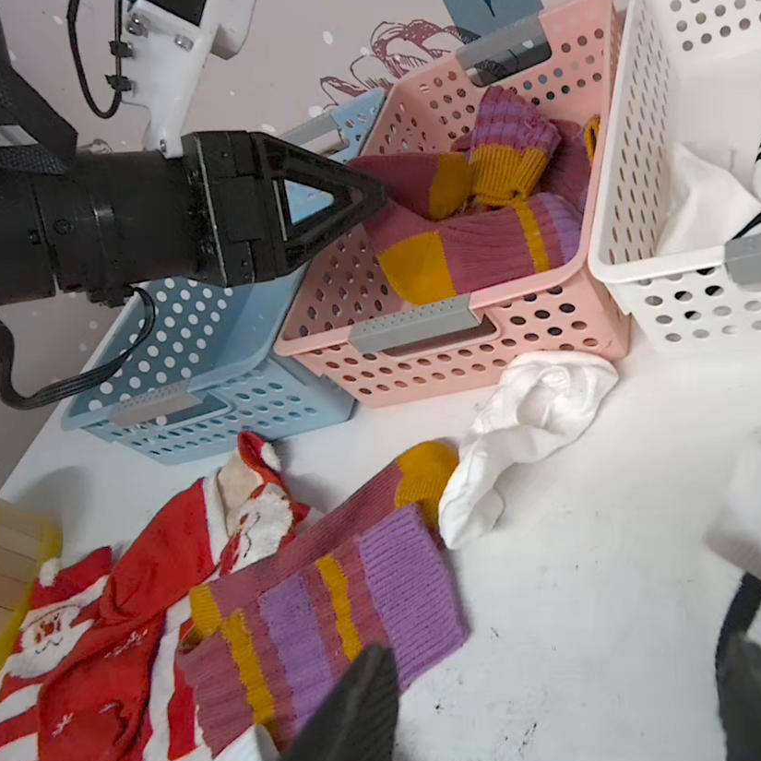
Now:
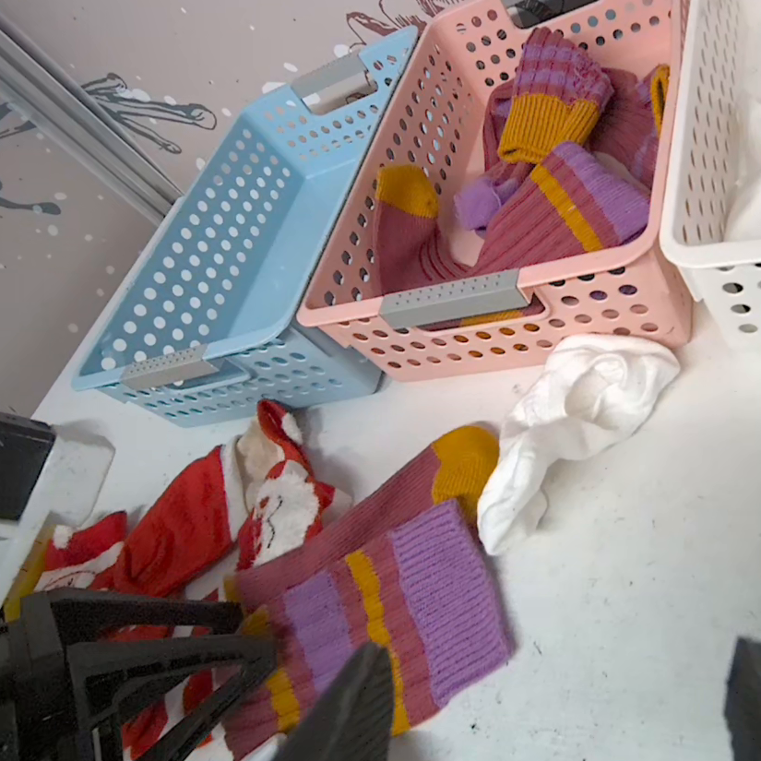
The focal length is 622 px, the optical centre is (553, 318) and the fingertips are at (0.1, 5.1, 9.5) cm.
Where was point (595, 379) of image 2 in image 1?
[544, 391]
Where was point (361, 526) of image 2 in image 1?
[330, 533]
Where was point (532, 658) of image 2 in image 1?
[490, 641]
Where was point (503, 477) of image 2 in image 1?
[460, 477]
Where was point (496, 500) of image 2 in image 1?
[454, 497]
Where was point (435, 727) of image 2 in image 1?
[403, 710]
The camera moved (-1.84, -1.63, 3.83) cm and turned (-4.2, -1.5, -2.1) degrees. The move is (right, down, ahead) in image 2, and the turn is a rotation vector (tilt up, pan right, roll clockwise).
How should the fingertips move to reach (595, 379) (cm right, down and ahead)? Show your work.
Same point in image 1: (544, 391)
Lens distortion: small
Without the rotation = (544, 391) rotated by (4.2, 1.5, 2.1) degrees = (558, 345)
Disparity in x = 558 - 595 = -37 px
Pixels from centre = 558 - 553 = 5 px
Depth = (focal length × move right - pixels from centre × move ahead) / disparity = (622 × (-1.84) - 5 × 3.83) / (-37) = (-1144.48 - 19.15) / (-37) = -1163.63 / (-37) = 31.4 cm
Right of the camera ≈ 2.1 cm
Down from the camera ≈ 2.9 cm
Offset = (right, down, depth) - fingertips = (2.1, 2.9, 31.4) - (0.1, 5.1, 9.5) = (2.0, -2.2, 21.9) cm
Between the fingers? no
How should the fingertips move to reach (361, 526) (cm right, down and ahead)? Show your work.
Same point in image 1: (330, 533)
Lens distortion: small
Without the rotation = (330, 533) rotated by (4.2, 1.5, 2.1) degrees = (346, 474)
Disparity in y = 474 - 526 = -52 px
Pixels from centre = 474 - 318 = 156 px
Depth = (focal length × move down - pixels from centre × move ahead) / disparity = (622 × (-1.63) - 156 × 3.83) / (-52) = (-1013.86 - 597.48) / (-52) = -1611.34 / (-52) = 31.0 cm
Right of the camera ≈ -9.6 cm
Down from the camera ≈ 9.7 cm
Offset = (right, down, depth) - fingertips = (-9.6, 9.7, 31.0) - (0.1, 5.1, 9.5) = (-9.7, 4.6, 21.5) cm
Between the fingers? no
